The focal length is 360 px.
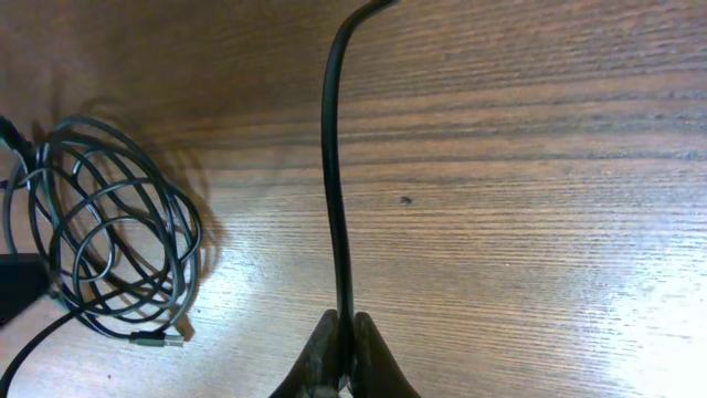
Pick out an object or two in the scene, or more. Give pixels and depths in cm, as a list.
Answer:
- silver plug (149, 339): 26.2 cm

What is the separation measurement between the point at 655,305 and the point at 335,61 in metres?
0.160

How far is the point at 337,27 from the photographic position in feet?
0.488

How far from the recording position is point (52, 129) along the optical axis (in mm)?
232

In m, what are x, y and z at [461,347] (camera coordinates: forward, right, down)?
(0.177, 0.055, 0.074)

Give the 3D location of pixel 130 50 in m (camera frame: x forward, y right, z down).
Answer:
(0.191, -0.118, -0.079)

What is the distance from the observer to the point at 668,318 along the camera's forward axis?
5.47 inches

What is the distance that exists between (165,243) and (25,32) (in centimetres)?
15.3

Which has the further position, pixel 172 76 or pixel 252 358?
pixel 252 358

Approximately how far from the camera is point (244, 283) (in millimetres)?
216

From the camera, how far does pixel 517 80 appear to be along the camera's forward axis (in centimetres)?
13.1

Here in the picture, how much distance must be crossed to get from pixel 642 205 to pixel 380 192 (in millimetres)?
100

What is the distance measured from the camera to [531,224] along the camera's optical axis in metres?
0.146

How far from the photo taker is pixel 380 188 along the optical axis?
16.5 centimetres

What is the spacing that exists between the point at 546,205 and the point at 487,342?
0.073m

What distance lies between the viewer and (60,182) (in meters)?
0.249

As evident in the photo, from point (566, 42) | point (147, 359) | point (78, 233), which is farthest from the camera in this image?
point (147, 359)

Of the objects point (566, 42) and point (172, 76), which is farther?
point (172, 76)
